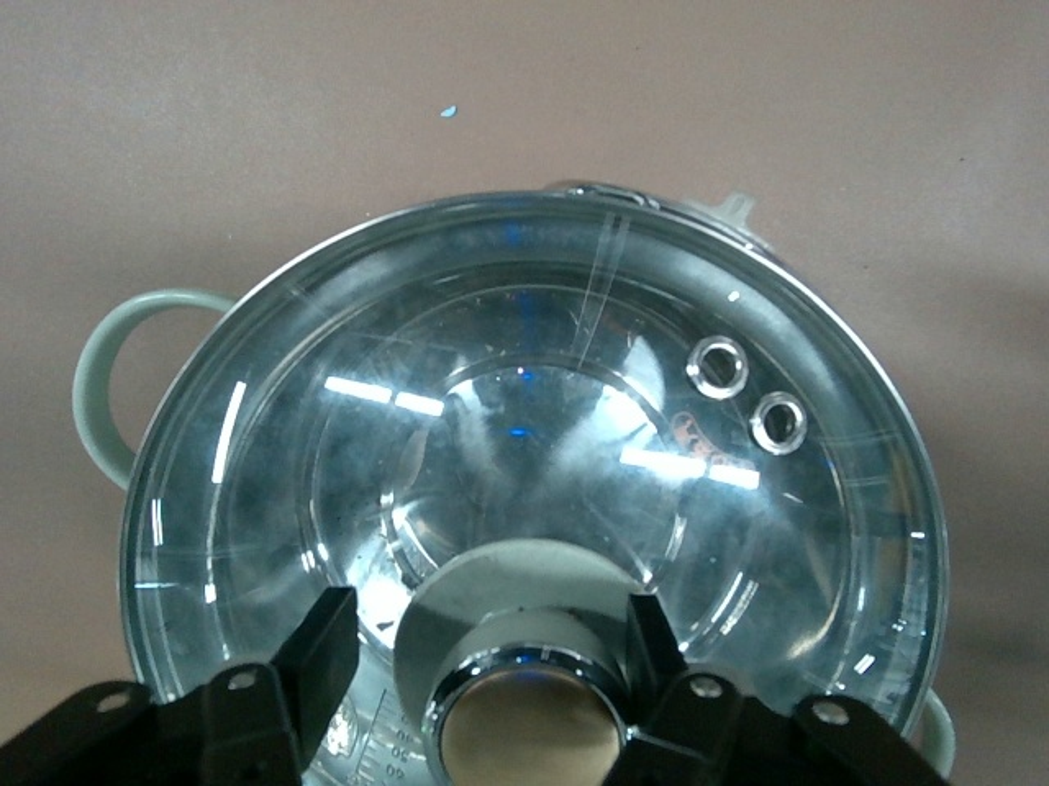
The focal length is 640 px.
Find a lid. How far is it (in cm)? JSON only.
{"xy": [541, 410], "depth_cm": 26.8}
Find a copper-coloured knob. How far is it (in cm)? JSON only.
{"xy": [525, 731], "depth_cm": 12.9}
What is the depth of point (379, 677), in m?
0.241
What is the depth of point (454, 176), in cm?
29.3
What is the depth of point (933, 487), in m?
0.171
